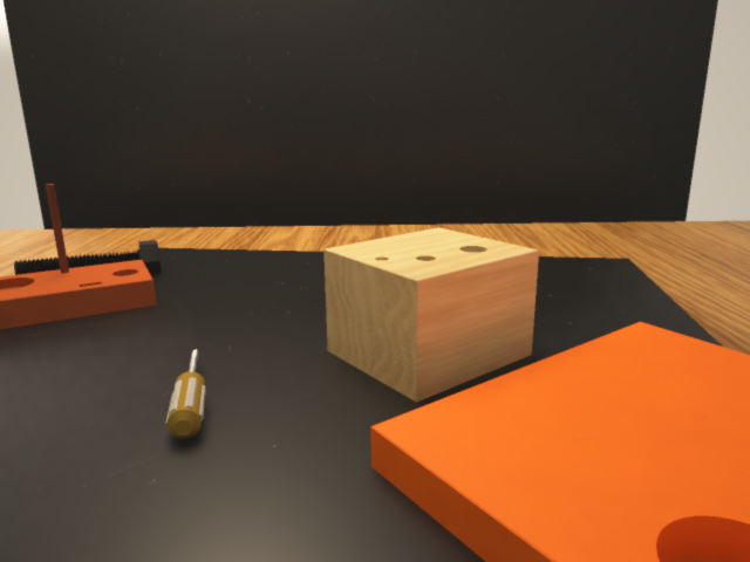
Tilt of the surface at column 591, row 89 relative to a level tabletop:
90°
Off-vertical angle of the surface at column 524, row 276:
0°
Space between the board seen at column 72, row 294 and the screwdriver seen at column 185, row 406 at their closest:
11.0 cm
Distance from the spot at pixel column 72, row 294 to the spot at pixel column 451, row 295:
25.0 cm
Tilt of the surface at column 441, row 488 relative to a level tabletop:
90°
